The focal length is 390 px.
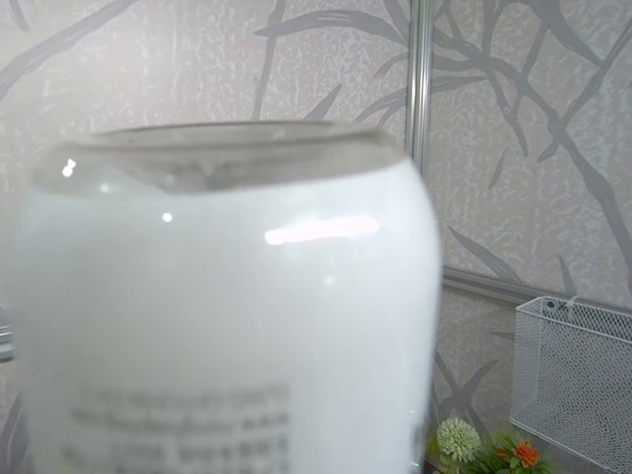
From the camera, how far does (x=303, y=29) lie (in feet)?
2.196

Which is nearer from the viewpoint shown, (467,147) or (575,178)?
(575,178)

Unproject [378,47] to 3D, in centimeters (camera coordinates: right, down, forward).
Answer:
(11.8, -35.3, 80.0)

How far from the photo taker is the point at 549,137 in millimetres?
739

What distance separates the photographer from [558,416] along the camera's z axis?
0.709 meters

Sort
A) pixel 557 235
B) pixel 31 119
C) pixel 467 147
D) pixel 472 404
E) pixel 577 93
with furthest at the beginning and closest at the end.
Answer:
pixel 472 404 > pixel 467 147 > pixel 557 235 > pixel 577 93 > pixel 31 119

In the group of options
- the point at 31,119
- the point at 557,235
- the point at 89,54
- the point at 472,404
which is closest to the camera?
the point at 31,119

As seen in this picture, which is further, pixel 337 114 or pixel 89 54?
pixel 337 114

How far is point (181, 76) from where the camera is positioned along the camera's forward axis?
53.7 centimetres

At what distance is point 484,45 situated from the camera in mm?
787

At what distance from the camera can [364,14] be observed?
759 mm

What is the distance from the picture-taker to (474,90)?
2.657 feet

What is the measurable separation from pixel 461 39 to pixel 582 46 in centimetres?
19.7

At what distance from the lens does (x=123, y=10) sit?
46.6 cm

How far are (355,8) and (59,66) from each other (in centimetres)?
54.1

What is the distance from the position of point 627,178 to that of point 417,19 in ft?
1.464

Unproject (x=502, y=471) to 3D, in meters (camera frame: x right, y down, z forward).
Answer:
(0.259, 0.315, 0.669)

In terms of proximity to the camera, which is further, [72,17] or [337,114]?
[337,114]

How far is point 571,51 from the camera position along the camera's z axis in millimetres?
702

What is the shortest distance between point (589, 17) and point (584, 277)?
377 mm

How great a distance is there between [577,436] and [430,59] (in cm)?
65.4

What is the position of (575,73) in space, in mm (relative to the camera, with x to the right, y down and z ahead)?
(399, -245, 703)

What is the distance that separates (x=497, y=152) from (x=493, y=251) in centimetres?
17.3
